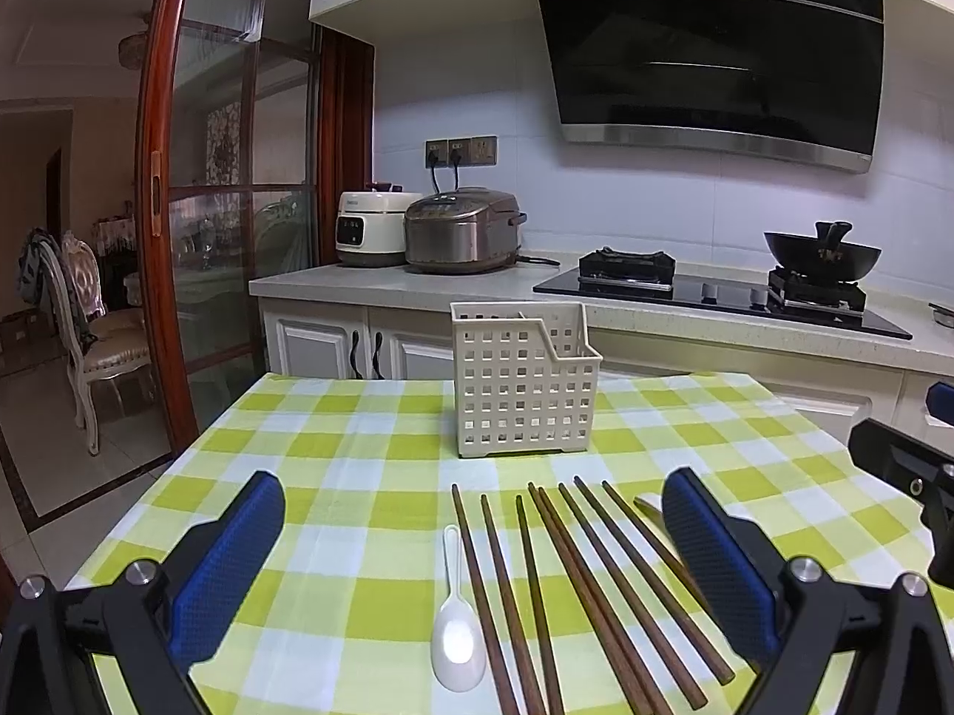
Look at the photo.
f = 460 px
Input: Pushing the wok at (820,253) from its right side in the image, would it travel toward the edge or the middle of the photo?
Output: the middle
Input: With the gripper at the image centre, which of its sides is less likely to bump the wok at (820,253), left or right?
Output: left
Input: From the camera's view, does putting your hand on the left side of the chair at (92,334) and pushing move the chair at (92,334) toward the white ceramic spoon at (458,637)?
Output: yes
Input: With equal real widths, which would appear wider in the image: the wok at (820,253) or the chair at (92,334)?
Output: the wok
